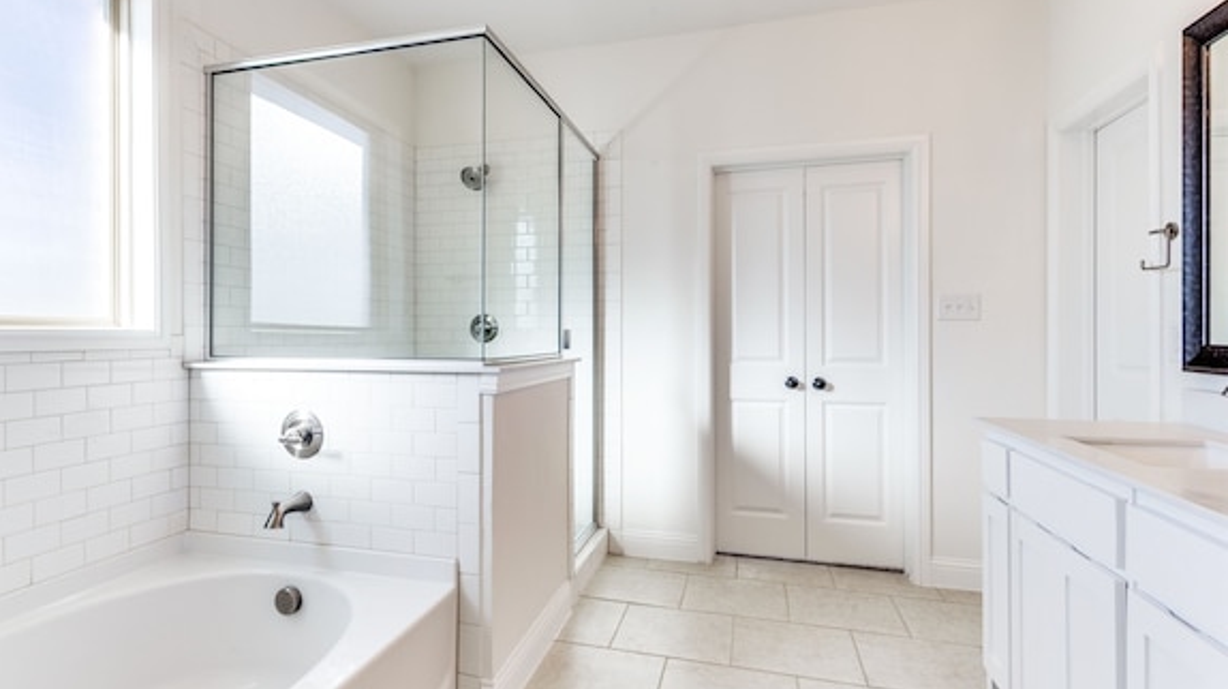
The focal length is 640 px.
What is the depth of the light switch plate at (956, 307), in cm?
280.3
